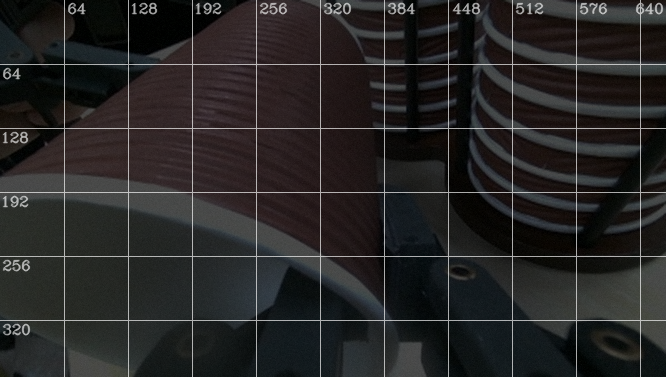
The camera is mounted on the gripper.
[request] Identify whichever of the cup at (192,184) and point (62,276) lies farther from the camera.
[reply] point (62,276)
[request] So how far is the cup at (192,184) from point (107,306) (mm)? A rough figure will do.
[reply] 90 millimetres
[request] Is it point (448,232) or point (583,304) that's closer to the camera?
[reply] point (583,304)
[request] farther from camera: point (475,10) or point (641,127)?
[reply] point (475,10)
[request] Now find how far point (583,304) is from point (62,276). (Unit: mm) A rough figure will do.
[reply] 182 millimetres
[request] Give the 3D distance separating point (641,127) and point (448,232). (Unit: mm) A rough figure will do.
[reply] 88 millimetres
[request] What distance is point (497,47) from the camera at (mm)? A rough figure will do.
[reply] 132 millimetres
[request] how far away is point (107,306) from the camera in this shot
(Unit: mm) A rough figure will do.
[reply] 118 millimetres
